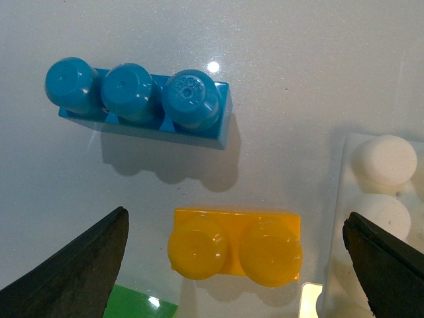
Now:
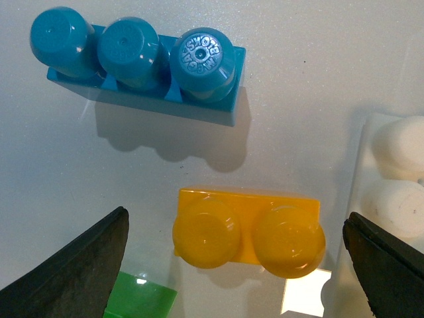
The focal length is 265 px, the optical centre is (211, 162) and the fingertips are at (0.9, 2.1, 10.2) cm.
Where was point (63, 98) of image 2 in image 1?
[73, 130]
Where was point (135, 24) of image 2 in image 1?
[131, 70]
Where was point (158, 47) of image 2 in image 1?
[152, 86]
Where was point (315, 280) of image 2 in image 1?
[309, 294]
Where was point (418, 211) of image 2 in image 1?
[393, 221]
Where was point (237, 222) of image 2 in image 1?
[225, 237]
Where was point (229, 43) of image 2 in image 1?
[211, 82]
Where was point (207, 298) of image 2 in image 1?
[205, 311]
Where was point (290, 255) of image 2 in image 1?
[270, 265]
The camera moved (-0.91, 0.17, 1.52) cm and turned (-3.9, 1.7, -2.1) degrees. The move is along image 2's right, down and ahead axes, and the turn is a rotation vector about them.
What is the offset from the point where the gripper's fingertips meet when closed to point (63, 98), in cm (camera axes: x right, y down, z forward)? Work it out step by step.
Match in image 1: (73, 130)
Lens distortion: small
Without the rotation = (73, 130) rotated by (3.9, -1.7, 2.1) degrees = (63, 105)
Disparity in y = 105 - 98 = 7 px, too small to triangulate
Depth by eye: about 17.6 cm
Right of the camera = (x - centre x) * depth / focal length = (63 - 211) * 17.6 / 265 = -9.8 cm
Down from the camera = (y - centre y) * depth / focal length = (98 - 162) * 17.6 / 265 = -4.3 cm
Offset = (right, down, depth) - fingertips = (-9.8, -4.3, 17.6) - (0.9, 2.1, 10.2) = (-10.7, -6.4, 7.4) cm
Between the fingers? no
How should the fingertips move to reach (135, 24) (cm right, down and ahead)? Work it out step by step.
Match in image 1: (131, 70)
Lens distortion: small
Without the rotation = (131, 70) rotated by (3.9, -1.7, 2.1) degrees = (124, 45)
Disparity in y = 45 - 24 = 21 px
Pixels from centre = 45 - 162 = -117 px
Depth = (focal length * move down - pixels from centre * move ahead) / disparity = (265 * 0.17 - (-117) * 1.52) / 21 = (45.05 - (-177.84)) / 21 = 222.89 / 21 = 10.6 cm
Right of the camera = (x - centre x) * depth / focal length = (135 - 211) * 10.6 / 265 = -3.0 cm
Down from the camera = (y - centre y) * depth / focal length = (24 - 162) * 10.6 / 265 = -5.5 cm
Offset = (right, down, depth) - fingertips = (-3.0, -5.5, 10.6) - (0.9, 2.1, 10.2) = (-3.9, -7.6, 0.4) cm
Between the fingers? no
